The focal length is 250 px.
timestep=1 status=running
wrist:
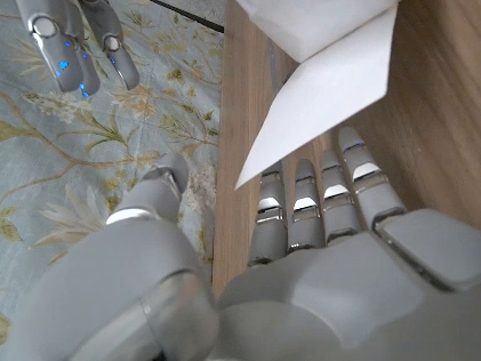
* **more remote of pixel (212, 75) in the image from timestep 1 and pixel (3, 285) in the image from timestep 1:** pixel (212, 75) in the image from timestep 1
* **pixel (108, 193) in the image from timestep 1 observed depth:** 47 centimetres
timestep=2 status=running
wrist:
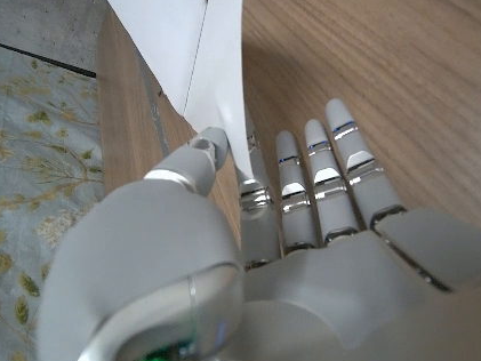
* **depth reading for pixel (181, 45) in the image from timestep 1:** 78 centimetres
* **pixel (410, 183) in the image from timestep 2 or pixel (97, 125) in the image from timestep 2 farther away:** pixel (97, 125) in the image from timestep 2
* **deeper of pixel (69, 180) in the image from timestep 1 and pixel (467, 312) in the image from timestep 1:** pixel (69, 180) in the image from timestep 1
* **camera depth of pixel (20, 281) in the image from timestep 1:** 35 centimetres
